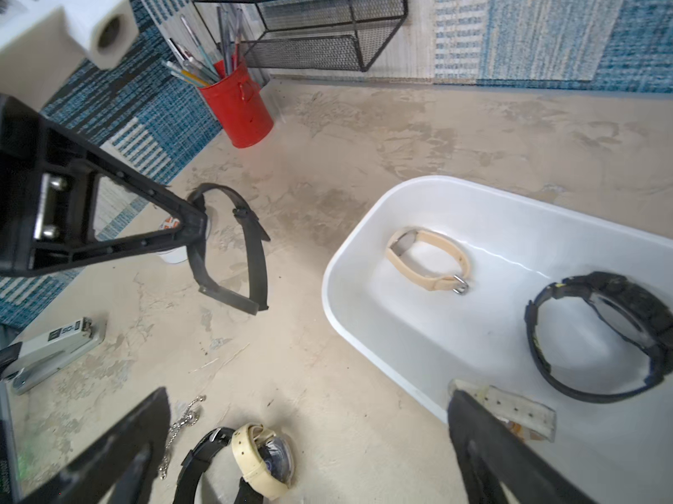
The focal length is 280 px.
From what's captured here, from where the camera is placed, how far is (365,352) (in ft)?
0.673

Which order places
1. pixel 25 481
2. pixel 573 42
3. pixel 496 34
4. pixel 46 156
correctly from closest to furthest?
1. pixel 46 156
2. pixel 25 481
3. pixel 573 42
4. pixel 496 34

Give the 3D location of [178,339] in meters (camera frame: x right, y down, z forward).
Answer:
(-0.199, 0.102, 0.338)

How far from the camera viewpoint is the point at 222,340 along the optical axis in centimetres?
32.0

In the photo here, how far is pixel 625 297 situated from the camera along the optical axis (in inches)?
7.81

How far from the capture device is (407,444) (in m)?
0.228

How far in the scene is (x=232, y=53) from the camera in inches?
18.91

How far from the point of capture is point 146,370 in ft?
1.072

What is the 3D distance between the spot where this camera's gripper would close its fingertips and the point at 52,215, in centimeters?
13.4

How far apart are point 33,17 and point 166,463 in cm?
32.9

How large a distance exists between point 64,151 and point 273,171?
363mm

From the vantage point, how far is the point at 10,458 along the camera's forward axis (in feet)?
1.022

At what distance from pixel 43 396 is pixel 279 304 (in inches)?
13.96

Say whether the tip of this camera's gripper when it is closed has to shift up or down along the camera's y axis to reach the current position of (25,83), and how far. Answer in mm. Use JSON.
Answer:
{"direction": "up", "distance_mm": 123}

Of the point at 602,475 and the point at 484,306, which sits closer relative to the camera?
the point at 602,475

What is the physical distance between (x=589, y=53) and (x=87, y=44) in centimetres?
50.4

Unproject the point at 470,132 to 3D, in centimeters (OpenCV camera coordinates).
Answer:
(17.1, -14.5, 38.6)

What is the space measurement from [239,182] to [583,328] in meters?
0.460

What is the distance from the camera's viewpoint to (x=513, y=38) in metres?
0.398

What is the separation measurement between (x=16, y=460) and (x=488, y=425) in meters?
0.524

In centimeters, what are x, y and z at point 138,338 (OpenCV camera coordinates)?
(-26.6, 10.8, 35.7)

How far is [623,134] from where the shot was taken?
0.324m

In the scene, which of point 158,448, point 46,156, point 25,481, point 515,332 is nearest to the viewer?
point 158,448

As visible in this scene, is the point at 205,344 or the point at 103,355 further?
the point at 103,355

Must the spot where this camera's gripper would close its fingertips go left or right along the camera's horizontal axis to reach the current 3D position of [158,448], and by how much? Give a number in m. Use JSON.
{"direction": "left", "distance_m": 0.047}

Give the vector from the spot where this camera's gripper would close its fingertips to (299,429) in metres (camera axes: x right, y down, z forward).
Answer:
(-0.025, 0.098, 0.157)

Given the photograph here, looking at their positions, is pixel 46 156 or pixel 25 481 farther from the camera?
pixel 25 481
